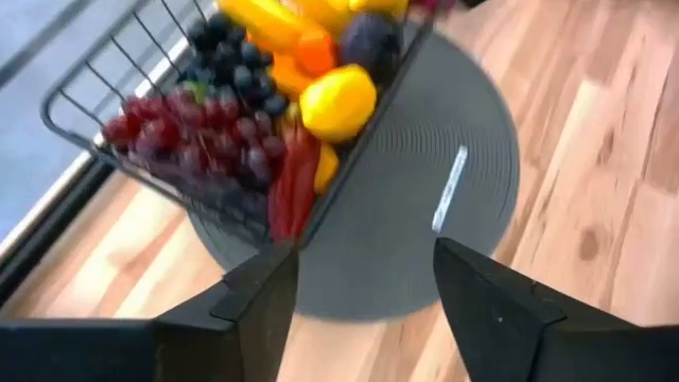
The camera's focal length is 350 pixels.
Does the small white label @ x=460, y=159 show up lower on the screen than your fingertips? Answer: no
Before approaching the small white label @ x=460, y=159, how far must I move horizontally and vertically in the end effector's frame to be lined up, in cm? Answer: 11.7 centimetres to the right / 3.6 centimetres down
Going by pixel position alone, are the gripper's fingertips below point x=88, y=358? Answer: no
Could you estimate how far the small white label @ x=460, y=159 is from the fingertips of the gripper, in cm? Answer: 29.2 centimetres
